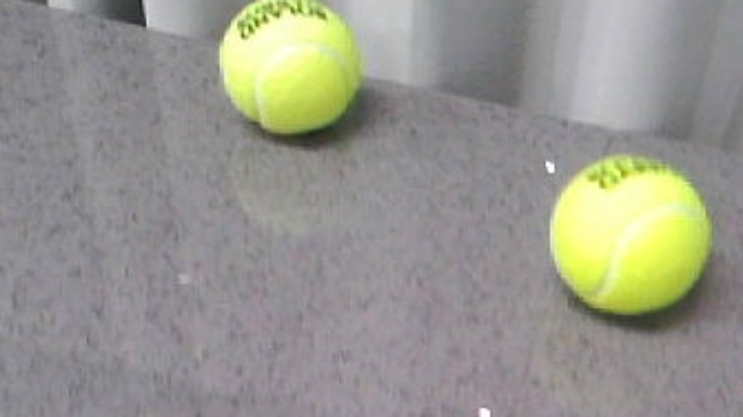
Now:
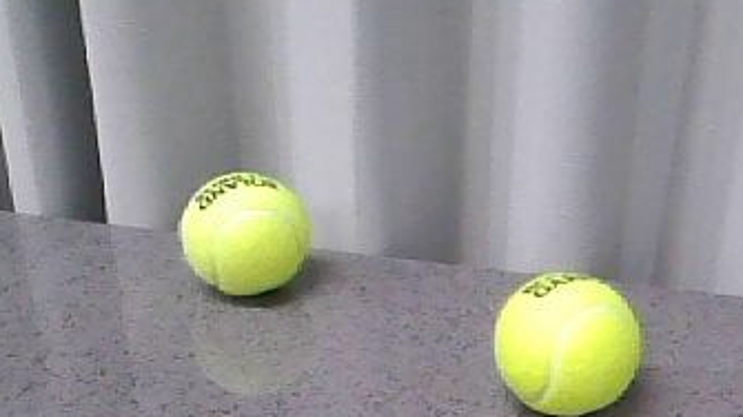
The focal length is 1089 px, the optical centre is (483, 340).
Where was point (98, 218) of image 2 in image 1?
[135, 18]
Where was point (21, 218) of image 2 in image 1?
[52, 13]
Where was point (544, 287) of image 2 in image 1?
[611, 175]
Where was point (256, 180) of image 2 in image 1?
[303, 8]
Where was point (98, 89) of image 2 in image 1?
out of view
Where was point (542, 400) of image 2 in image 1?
[596, 297]
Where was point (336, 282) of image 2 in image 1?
[385, 122]
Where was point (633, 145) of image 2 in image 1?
out of view
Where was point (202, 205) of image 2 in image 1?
[244, 33]
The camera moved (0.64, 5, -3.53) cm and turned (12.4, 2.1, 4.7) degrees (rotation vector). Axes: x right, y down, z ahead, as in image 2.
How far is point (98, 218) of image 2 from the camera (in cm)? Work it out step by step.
In image 1: (135, 18)
Lens distortion: small
With the camera's turn undone = (135, 18) rotated by (-12.4, -2.1, -4.7) degrees = (89, 290)
Parallax in y = 290 − 218 = 72 px
Pixels from centre = 290 − 340 = -50 px
Depth = (focal length × move down − pixels from centre × move ahead) ÷ parallax = (1089 × 5 − (-50) × (-3.53)) ÷ 72 = (5445 − 176.5) ÷ 72 = 5268.5 ÷ 72 = 73.2 cm
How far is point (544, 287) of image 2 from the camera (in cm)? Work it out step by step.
In image 1: (611, 175)
Lens distortion: small
With the camera's turn undone = (611, 175) rotated by (-12.4, -2.1, -4.7) degrees = (565, 404)
Parallax in y = 404 − 287 = 117 px
Pixels from centre = 404 − 340 = 64 px
Depth = (focal length × move down − pixels from centre × move ahead) ÷ parallax = (1089 × 5 − 64 × (-3.53)) ÷ 117 = (5445 − (-225.92)) ÷ 117 = 5670.92 ÷ 117 = 48.5 cm
